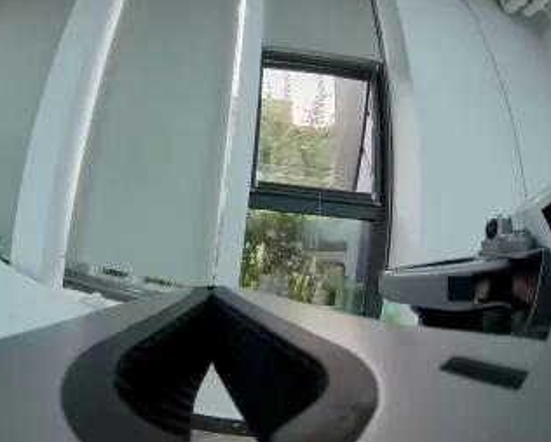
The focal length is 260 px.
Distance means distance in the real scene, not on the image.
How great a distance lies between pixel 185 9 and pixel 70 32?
68.9 centimetres

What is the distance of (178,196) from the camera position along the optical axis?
3.867 ft

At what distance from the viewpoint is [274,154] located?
1431 millimetres

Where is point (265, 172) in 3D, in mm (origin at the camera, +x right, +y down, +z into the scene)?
(-47, -263, 1427)

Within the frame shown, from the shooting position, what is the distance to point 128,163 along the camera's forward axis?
44.46 inches

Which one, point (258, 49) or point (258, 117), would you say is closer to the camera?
point (258, 49)

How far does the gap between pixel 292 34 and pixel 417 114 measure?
2.549 feet

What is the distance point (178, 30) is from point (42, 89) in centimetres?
91.5

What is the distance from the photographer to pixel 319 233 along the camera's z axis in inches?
64.13

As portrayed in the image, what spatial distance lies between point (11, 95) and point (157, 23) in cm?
107.2

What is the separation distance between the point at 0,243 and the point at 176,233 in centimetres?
101.6

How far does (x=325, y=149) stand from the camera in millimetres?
1480

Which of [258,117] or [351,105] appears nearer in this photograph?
[258,117]

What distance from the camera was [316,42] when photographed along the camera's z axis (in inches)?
49.68

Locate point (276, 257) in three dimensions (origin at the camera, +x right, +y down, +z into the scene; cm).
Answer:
(0.8, 21.6, 159.5)

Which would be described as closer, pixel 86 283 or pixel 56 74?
pixel 56 74

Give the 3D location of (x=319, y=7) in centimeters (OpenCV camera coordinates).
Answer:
(33.4, -121.4, 126.2)

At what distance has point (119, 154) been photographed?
1119mm

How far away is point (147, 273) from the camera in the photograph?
116.6cm

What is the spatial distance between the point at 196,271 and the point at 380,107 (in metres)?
1.31

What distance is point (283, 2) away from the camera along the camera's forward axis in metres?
1.22
